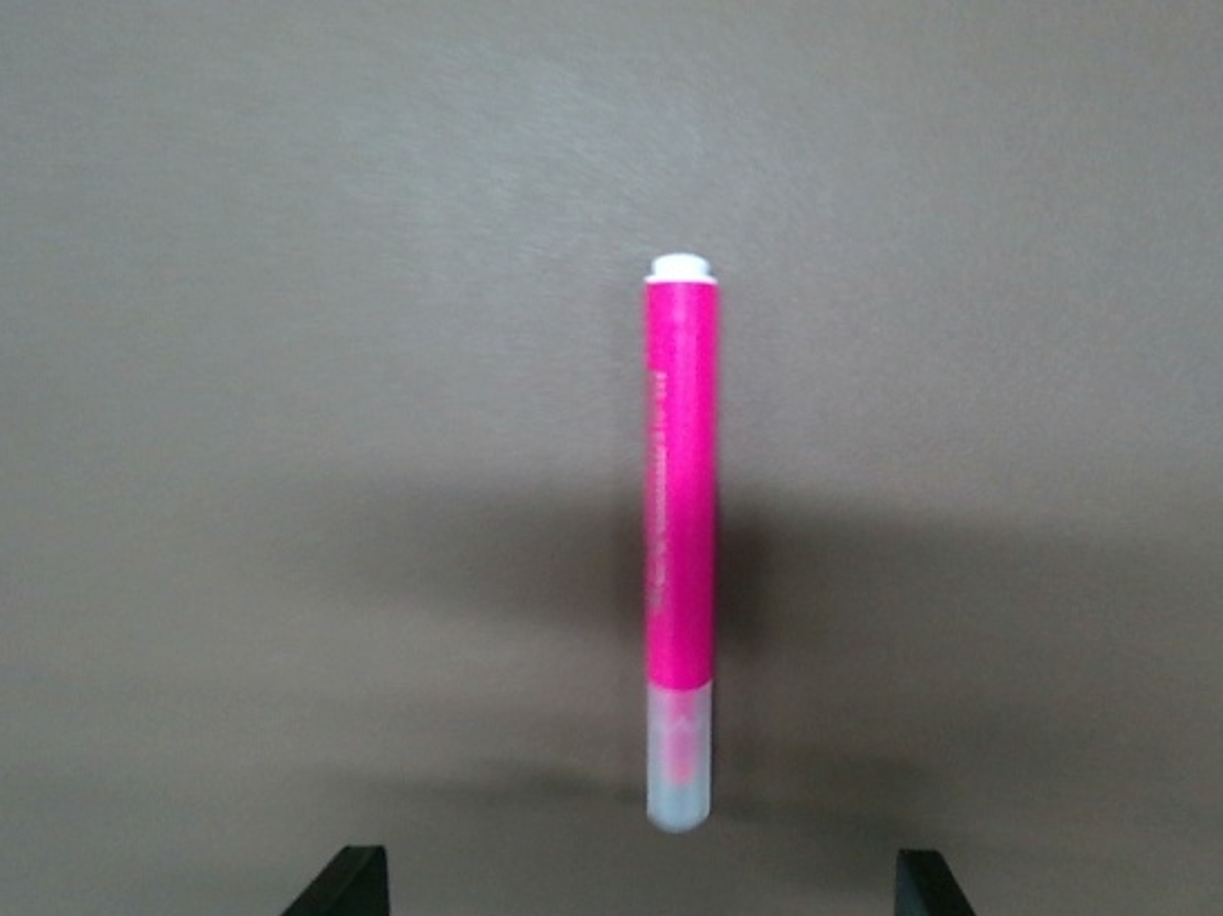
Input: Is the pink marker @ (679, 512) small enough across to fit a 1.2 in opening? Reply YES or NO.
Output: YES.
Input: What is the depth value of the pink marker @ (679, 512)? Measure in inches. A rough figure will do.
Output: Around 8 in.
